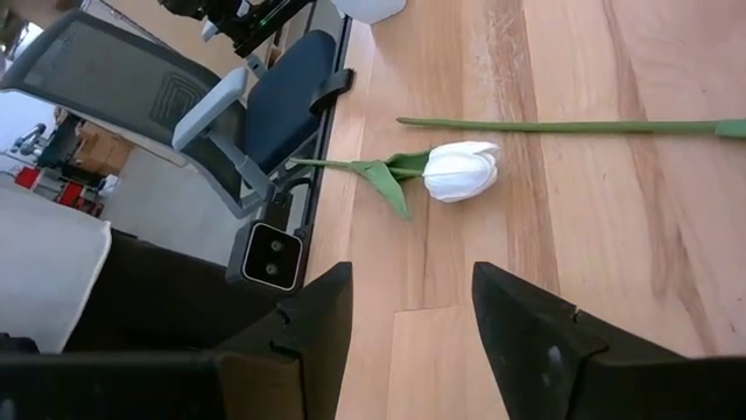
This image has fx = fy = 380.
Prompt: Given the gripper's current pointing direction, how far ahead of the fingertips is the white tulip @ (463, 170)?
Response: 9.2 centimetres

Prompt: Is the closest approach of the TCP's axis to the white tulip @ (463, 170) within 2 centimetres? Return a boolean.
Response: false

